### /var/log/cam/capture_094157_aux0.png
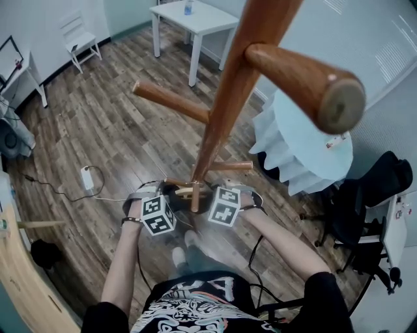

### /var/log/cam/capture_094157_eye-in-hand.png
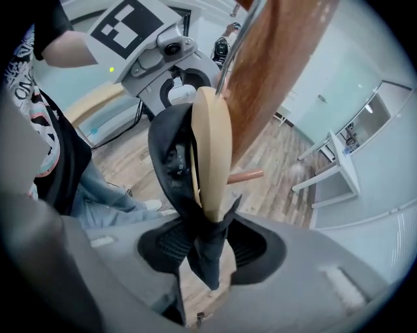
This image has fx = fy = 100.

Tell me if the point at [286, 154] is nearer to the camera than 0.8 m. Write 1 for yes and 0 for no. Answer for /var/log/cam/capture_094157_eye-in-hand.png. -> 0
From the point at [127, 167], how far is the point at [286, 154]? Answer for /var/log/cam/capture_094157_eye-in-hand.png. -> 2.48 m.
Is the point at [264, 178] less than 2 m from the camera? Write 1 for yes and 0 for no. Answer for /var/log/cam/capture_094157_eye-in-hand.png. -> 1
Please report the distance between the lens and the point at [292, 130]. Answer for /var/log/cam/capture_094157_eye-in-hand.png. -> 2.01 m.
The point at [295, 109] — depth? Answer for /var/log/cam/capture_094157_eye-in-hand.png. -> 1.71 m.
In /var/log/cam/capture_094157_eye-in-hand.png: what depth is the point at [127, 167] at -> 1.01 m.
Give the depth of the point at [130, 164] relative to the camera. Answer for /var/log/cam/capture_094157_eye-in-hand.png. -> 1.03 m.
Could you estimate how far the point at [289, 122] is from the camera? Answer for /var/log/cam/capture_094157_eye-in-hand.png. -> 2.02 m.
